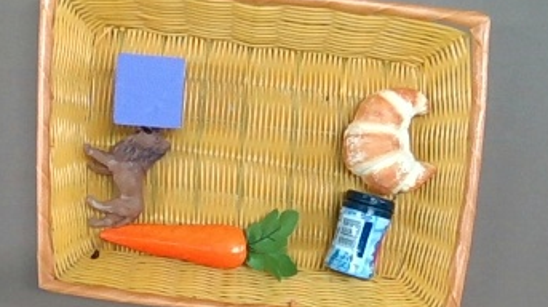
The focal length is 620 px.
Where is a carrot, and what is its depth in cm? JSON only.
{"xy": [219, 245], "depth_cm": 59.0}
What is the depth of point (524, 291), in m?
0.62
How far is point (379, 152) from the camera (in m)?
0.56
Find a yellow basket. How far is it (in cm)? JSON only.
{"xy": [283, 64], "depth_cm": 59.4}
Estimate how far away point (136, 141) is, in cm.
57.8
